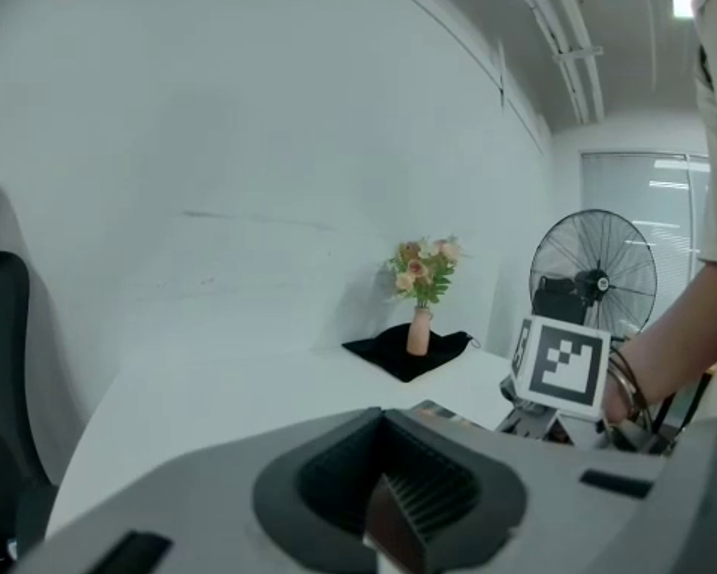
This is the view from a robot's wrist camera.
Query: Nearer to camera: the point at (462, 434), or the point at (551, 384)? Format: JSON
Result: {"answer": "point at (462, 434)"}
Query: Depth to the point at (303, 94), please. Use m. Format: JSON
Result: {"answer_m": 0.461}
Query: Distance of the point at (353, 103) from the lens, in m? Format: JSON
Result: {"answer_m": 0.532}
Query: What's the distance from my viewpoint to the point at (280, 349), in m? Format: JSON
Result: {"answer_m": 0.528}
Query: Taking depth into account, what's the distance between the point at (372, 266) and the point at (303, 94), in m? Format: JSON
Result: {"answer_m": 0.485}
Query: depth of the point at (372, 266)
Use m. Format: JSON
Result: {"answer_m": 0.643}
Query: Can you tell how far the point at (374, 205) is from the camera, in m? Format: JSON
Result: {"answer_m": 0.616}
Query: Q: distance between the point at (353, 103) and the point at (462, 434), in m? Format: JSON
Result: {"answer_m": 0.729}
